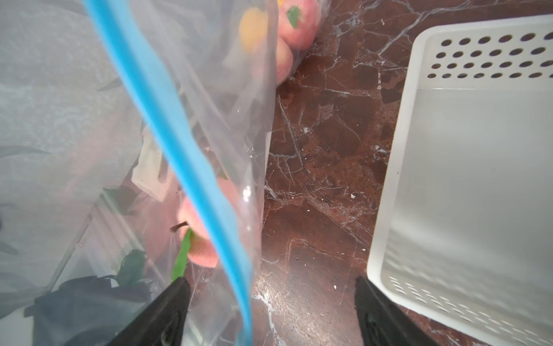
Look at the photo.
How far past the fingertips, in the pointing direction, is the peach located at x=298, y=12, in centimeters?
Around 31.1 cm.
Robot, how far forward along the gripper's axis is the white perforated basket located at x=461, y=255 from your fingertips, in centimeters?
Around 9.2 cm.
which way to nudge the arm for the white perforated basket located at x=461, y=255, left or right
Right.
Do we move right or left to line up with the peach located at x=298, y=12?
Right.
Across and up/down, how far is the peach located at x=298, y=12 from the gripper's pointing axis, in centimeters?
Right by 4.1 cm, up by 16.3 cm.
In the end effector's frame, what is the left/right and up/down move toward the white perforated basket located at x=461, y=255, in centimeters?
Right by 20.8 cm, down by 8.0 cm.
